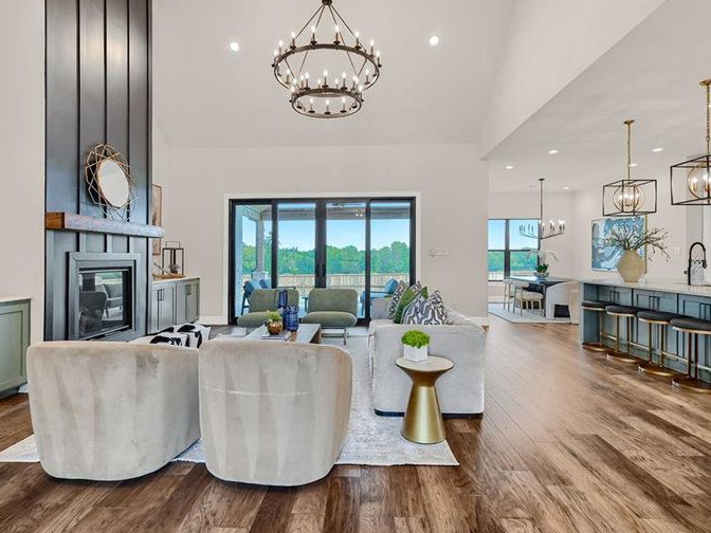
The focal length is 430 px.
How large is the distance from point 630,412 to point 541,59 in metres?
3.71

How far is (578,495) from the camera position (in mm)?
2230

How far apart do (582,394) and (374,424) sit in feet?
6.61

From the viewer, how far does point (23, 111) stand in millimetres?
3640

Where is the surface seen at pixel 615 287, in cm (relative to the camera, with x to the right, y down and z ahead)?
(337, 26, 570)

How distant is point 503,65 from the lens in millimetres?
6137

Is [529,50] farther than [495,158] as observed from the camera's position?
No

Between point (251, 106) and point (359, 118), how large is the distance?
176 cm

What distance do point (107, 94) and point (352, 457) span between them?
170 inches

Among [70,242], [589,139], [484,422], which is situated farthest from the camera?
[589,139]

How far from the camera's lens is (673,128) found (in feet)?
18.3

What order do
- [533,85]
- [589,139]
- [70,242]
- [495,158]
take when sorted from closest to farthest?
[70,242], [533,85], [589,139], [495,158]

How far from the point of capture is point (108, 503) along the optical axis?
208 centimetres

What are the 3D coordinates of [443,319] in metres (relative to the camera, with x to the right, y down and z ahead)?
(0.70, 0.42, 3.45)

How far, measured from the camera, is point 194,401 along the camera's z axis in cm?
255

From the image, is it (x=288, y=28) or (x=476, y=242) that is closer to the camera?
(x=288, y=28)

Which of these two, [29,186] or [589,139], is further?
[589,139]

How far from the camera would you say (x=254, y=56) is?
244 inches

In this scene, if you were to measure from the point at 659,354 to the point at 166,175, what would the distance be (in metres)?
7.76

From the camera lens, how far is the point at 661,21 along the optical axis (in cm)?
305

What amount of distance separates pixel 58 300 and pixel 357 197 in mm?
4996

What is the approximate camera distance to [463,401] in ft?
10.9

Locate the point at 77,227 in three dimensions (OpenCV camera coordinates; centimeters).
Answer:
(-248, -35, 380)
